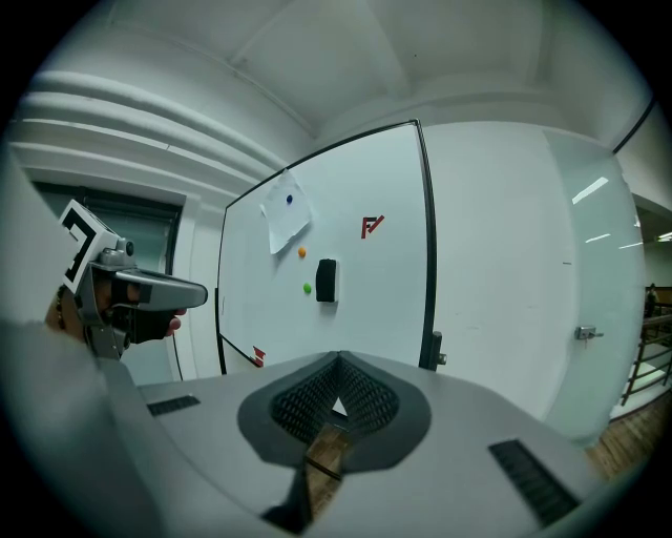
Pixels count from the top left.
How far away from the viewer does the point at [481, 305] sit?
About 734 mm
Estimate the distance between the camera and the point at [235, 314].
About 764 mm
Report the point-to-point distance between the point at [481, 305] and the point at [471, 232].
About 439 mm
